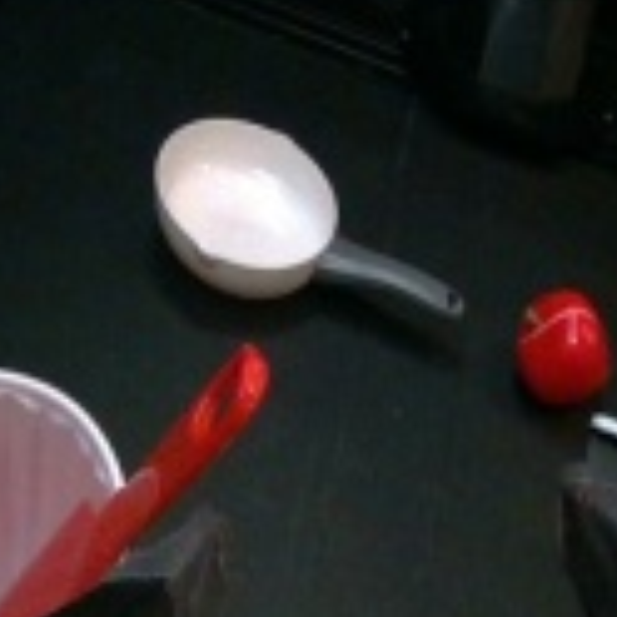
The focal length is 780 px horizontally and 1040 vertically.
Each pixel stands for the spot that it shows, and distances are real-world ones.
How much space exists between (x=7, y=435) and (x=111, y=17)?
0.460 metres

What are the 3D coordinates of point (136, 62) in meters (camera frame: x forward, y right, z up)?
(0.646, -0.134, 0.144)

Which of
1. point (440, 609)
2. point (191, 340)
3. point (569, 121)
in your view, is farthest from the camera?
point (569, 121)

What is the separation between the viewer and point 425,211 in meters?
0.597

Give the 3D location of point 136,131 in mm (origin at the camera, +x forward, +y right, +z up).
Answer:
(590, -123, 95)

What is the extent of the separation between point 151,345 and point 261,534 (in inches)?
4.64

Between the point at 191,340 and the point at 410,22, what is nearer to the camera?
the point at 191,340

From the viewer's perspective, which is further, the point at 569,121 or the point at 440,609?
the point at 569,121

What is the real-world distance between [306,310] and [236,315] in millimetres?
45

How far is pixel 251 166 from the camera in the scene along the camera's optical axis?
565 millimetres

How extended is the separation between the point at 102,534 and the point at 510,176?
0.488m

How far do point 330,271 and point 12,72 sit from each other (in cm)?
27.6

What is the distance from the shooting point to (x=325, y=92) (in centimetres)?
67.3

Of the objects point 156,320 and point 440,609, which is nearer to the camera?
point 440,609

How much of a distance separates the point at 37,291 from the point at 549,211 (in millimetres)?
389

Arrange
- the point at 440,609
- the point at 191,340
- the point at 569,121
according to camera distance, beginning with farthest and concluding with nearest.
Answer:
the point at 569,121
the point at 191,340
the point at 440,609

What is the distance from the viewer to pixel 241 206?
1.804 feet

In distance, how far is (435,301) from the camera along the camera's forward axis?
502 millimetres

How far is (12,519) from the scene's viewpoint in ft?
0.948

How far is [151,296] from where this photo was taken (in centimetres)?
49.1

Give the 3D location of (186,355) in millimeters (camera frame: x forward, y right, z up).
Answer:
(467, -71, -22)

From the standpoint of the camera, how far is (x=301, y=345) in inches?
19.20

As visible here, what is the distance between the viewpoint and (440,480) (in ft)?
1.446
